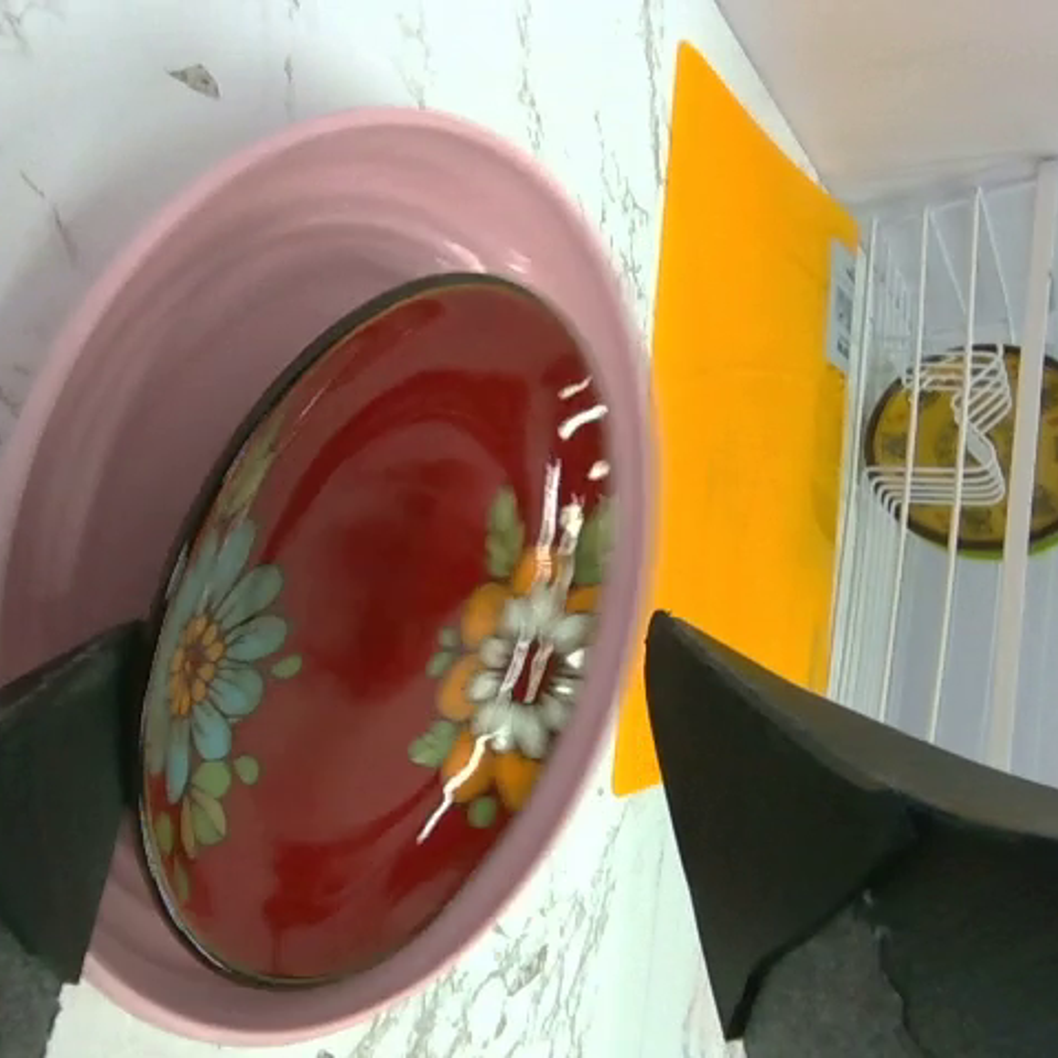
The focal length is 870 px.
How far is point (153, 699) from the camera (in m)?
0.142
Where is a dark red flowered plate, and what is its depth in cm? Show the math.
Pixel: (373, 649)
Opposite edges: (309, 982), (444, 276)
Span in the image = √((444 − 309)² + (982 − 276)²) = 719 px
Actual span ≈ 15.0 cm
Depth = focal length × actual span / span in the image = 870 × 15.0 / 719 = 18.2 cm
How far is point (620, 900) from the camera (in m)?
0.361
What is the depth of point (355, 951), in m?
0.195
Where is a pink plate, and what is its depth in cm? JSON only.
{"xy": [353, 203], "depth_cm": 18.5}
